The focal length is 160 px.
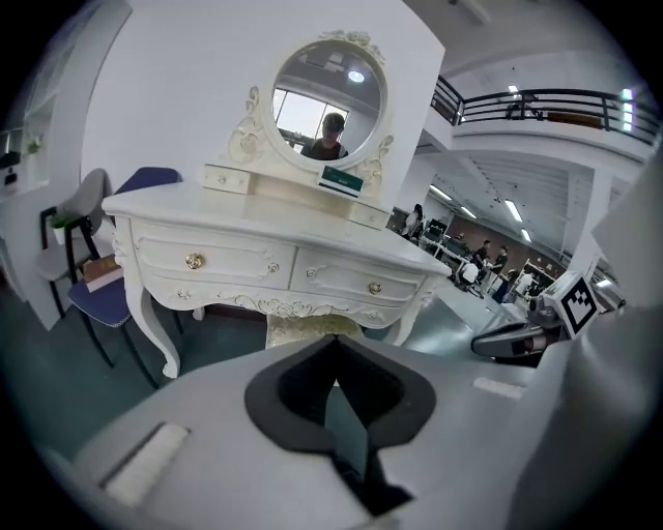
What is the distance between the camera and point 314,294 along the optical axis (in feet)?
1.23

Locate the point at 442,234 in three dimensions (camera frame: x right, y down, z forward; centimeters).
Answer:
(414.1, -106.9, 530.5)

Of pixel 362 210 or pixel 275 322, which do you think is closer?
pixel 275 322

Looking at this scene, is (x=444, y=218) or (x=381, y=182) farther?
(x=444, y=218)

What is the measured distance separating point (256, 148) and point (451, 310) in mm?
2771

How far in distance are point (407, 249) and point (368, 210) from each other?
222 mm

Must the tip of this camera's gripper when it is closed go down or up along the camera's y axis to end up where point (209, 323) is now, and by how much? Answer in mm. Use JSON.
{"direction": "down", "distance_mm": 311}

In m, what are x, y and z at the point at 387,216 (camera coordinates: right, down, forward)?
(0.221, -0.192, 0.630)

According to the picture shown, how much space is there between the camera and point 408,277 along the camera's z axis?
0.40 m

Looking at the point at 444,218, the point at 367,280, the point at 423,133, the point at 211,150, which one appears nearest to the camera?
the point at 367,280

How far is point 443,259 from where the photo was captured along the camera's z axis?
4927 mm

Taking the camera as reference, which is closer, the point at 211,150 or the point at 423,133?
the point at 211,150

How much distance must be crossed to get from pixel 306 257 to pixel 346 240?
94mm

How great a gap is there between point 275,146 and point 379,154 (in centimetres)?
43.9

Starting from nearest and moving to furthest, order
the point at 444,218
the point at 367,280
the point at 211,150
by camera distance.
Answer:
the point at 367,280 → the point at 211,150 → the point at 444,218

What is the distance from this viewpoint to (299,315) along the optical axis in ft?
1.28

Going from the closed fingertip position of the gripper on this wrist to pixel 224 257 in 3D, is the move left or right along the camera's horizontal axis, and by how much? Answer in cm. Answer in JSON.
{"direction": "left", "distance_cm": 22.7}

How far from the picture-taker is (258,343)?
0.78m

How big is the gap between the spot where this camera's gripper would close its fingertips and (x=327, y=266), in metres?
0.24

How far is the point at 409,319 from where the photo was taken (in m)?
0.53

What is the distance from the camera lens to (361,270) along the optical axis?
35.9 cm

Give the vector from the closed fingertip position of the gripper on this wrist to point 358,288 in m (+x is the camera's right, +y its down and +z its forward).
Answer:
(0.050, 0.012, 0.272)

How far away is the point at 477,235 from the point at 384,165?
6475mm

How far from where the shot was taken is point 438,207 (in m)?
5.08

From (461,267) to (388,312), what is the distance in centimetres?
535.2

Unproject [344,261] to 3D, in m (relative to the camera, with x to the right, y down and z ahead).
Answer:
(0.019, -0.001, 0.342)

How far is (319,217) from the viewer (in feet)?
1.52
